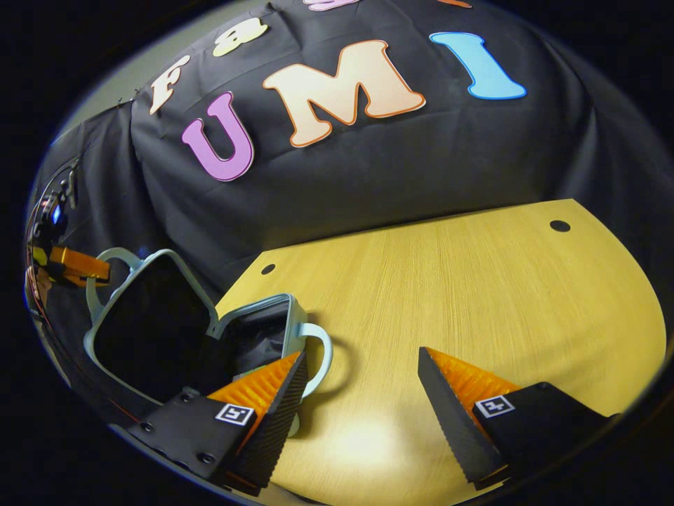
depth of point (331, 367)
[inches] It's 13.2 inches away.
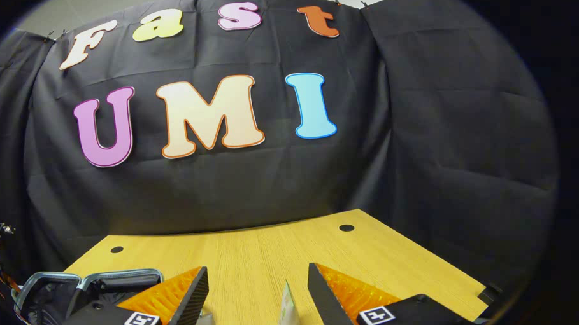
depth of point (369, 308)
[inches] It's 2.9 inches away.
